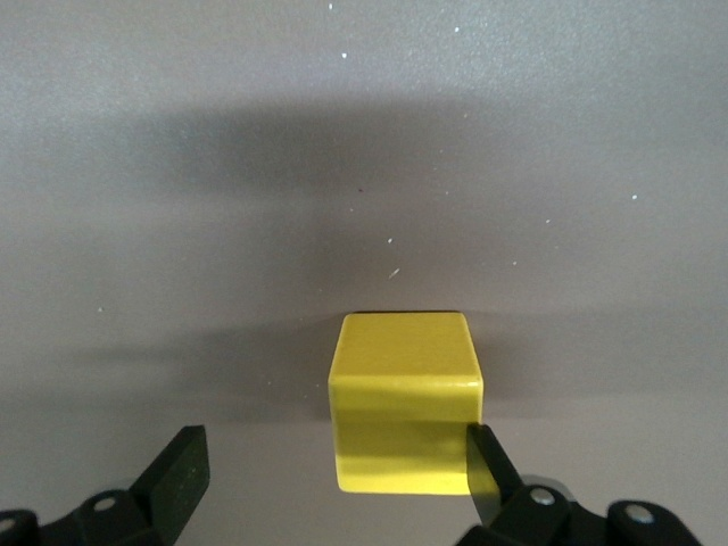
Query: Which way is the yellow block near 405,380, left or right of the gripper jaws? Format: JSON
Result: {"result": "right"}
